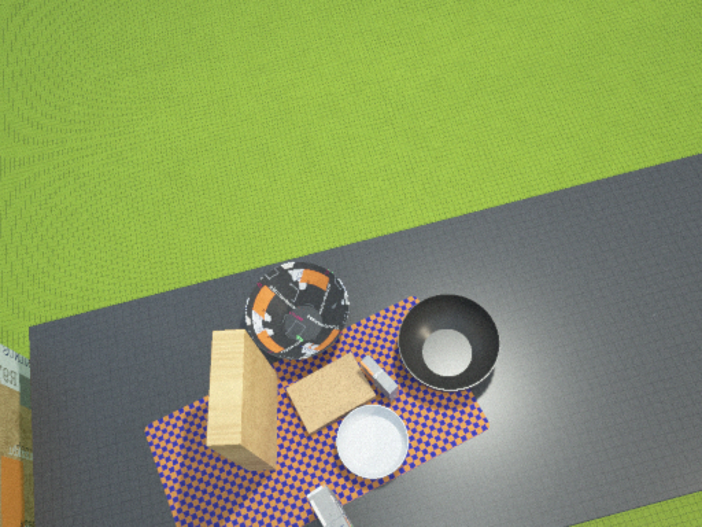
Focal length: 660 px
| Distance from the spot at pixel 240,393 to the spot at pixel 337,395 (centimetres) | 26.8 cm |
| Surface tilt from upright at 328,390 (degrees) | 90° |
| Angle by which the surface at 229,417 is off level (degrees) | 0° |
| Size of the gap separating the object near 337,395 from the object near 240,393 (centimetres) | 1.8 cm |
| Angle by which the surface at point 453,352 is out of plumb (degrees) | 90° |
